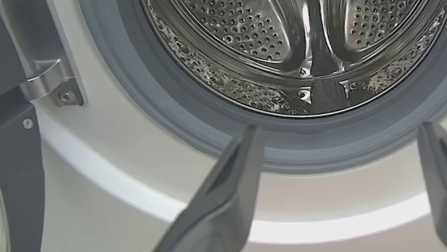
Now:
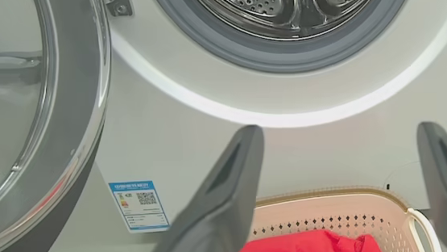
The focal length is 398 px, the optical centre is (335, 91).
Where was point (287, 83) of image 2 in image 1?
[302, 185]
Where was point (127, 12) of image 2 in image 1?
[76, 101]
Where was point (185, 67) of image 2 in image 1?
[161, 168]
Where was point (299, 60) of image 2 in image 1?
[321, 158]
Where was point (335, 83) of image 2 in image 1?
[368, 184]
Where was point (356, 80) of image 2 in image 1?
[397, 180]
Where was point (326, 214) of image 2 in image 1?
out of view
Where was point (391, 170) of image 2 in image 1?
out of view
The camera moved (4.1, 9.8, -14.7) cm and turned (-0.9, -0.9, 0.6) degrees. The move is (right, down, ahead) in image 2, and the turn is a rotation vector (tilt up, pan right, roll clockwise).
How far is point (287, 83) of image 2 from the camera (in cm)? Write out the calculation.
Match in image 1: (302, 185)
Lens distortion: small
With the camera's turn undone = (302, 185) rotated by (0.9, 0.9, -0.6) degrees = (309, 179)
Shift in y = 179 - 83 = 96 px
Pixels from centre = 179 - 91 = 88 px
Depth = (focal length × move down - pixels from centre × move ahead) / shift = (398 × 9.8 - 88 × (-14.7)) / 96 = (3900.4 - (-1293.6)) / 96 = 5194 / 96 = 54.1 cm
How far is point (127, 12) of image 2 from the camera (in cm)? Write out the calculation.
Match in image 1: (76, 101)
Lens distortion: small
With the camera's turn undone = (76, 101) rotated by (0.9, 0.9, -0.6) degrees = (85, 97)
Shift in y = 97 - 12 = 85 px
Pixels from centre = 97 - 91 = 6 px
Depth = (focal length × move down - pixels from centre × move ahead) / shift = (398 × 9.8 - 6 × (-14.7)) / 85 = (3900.4 - (-88.2)) / 85 = 3988.6 / 85 = 46.9 cm
